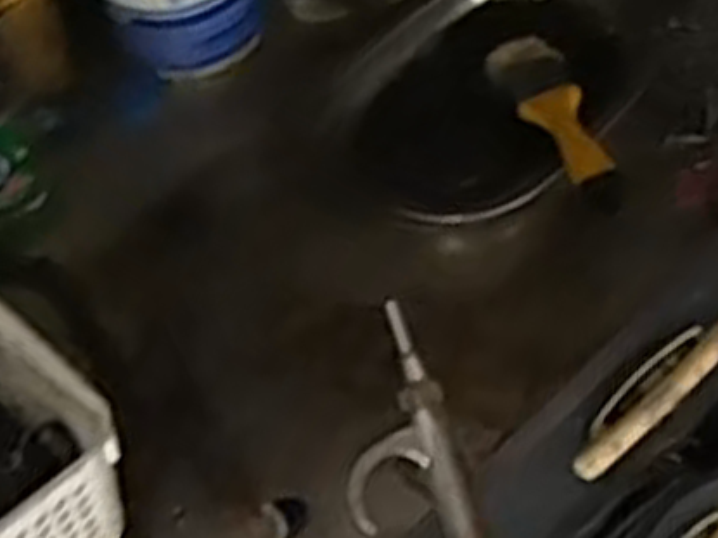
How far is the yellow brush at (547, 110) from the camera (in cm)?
76.2
